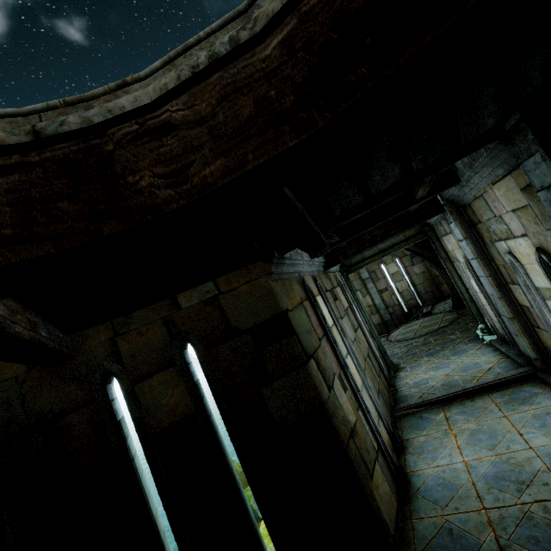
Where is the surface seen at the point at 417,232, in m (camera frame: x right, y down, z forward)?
(4.70, -1.44, 9.14)

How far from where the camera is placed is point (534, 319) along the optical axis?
16.7ft

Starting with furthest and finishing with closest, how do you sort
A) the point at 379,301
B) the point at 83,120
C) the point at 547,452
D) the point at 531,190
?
the point at 379,301
the point at 547,452
the point at 531,190
the point at 83,120

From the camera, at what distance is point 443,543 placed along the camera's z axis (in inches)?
133

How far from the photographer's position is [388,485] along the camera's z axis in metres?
3.99

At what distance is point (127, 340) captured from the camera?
11.1 ft

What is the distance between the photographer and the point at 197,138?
3.39 feet

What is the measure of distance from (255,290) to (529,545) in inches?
163

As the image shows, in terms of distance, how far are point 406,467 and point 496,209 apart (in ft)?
15.2

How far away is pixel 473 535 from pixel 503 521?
397mm

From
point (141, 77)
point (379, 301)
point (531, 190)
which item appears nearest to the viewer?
point (141, 77)

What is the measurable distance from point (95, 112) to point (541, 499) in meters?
5.64

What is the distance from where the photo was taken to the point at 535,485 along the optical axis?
356cm

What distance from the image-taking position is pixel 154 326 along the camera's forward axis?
11.5 feet

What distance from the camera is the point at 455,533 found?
342 centimetres

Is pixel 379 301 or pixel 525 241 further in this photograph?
pixel 379 301

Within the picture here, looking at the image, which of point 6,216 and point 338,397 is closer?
point 6,216

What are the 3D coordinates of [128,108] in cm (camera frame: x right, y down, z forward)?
(-55, -62, 102)

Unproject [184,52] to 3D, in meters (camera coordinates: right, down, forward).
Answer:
(-0.37, -0.92, 1.13)

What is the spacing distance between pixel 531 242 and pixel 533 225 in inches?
14.7

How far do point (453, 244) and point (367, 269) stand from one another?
10.5 m

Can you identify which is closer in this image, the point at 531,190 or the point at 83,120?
the point at 83,120

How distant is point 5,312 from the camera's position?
5.01 feet
